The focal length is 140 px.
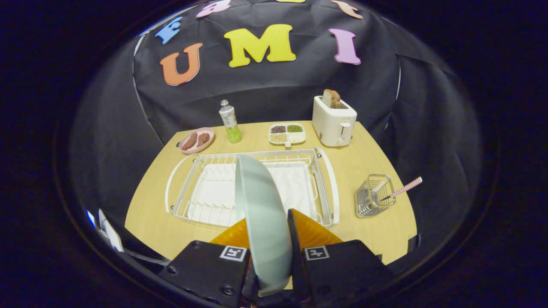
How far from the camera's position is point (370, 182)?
1.002 feet

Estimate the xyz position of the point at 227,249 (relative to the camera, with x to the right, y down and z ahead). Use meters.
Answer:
(-0.031, 0.064, 0.062)

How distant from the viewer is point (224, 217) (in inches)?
12.21

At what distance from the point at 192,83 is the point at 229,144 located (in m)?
0.507

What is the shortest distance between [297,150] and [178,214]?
0.447m

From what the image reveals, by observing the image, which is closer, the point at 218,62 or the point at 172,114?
the point at 218,62

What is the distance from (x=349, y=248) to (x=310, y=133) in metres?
0.607

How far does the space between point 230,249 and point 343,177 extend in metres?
0.415

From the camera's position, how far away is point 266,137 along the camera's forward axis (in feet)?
2.032

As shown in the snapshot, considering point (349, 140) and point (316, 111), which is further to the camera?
point (316, 111)

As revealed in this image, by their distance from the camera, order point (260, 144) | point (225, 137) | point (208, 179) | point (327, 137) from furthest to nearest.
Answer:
1. point (225, 137)
2. point (260, 144)
3. point (327, 137)
4. point (208, 179)

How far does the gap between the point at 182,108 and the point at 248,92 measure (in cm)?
44.5

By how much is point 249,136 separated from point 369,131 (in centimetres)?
87.3

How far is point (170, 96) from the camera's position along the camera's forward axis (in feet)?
1.895

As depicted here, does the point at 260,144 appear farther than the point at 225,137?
No

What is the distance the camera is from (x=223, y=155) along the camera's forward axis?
0.422 m

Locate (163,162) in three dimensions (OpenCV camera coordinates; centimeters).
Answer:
(-59.2, 2.6, 53.0)

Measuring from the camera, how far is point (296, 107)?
2.424 ft

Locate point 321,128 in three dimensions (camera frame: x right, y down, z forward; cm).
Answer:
(17.4, -13.6, 51.9)

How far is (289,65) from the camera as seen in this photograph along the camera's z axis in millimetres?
555

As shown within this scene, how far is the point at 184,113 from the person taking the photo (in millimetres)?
693

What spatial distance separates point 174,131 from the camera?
0.777 m

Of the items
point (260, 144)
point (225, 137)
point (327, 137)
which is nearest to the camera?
point (327, 137)
